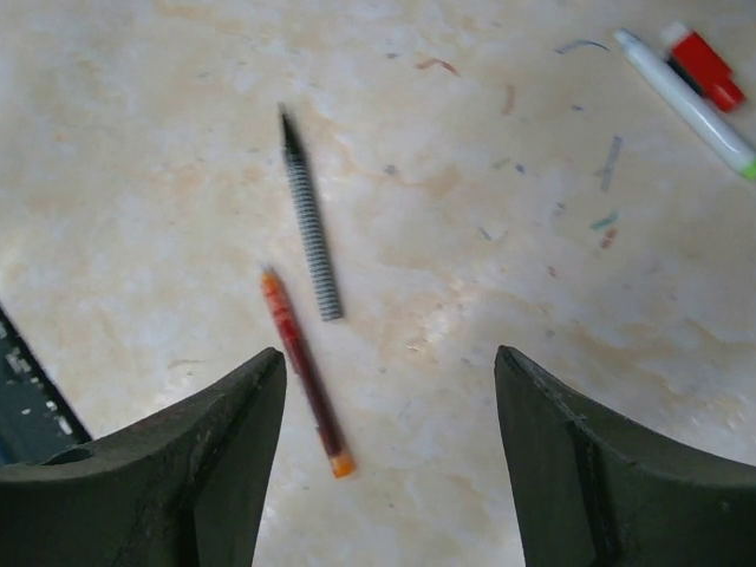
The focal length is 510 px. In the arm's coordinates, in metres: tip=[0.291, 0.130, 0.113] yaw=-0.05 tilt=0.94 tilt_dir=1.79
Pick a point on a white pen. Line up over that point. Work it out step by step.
White pen: pixel (722, 138)
Where the gripper would land: (466, 335)
Error right in the image ≈ 0.105 m
Error up in the image ≈ 0.081 m
Image right, in the arm's axes = (cos(yaw), sin(yaw)) = (cos(-0.05), sin(-0.05)) = (0.999, -0.050)
Image up, in the arm's axes = (-sin(yaw), cos(yaw)) = (0.050, 0.999)
Move = error right × image right + error up × image up = 0.105 × (0.999, -0.050) + 0.081 × (0.050, 0.999) = (0.109, 0.076) m
Target = tip + move = (0.291, 0.130) + (0.109, 0.076) = (0.400, 0.206) m
Length of the move = √(0.109² + 0.076²) = 0.133 m
Lined up before the move (within 0.02 m)? 0.133 ≥ 0.02, so no
